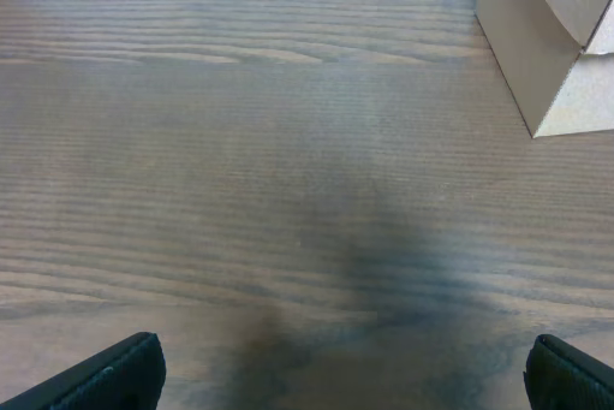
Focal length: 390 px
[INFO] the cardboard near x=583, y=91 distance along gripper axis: 0.15 m
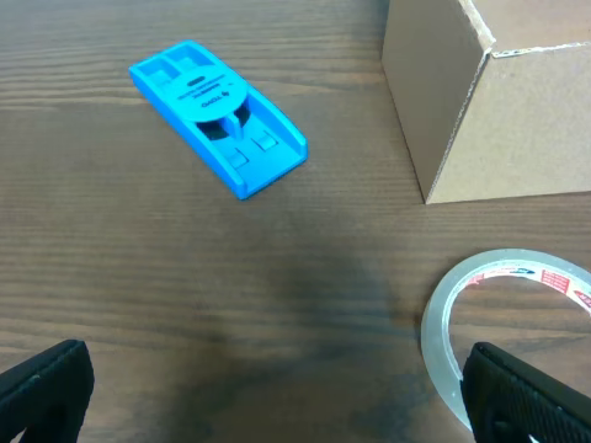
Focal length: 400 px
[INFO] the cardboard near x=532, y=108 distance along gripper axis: 0.10 m
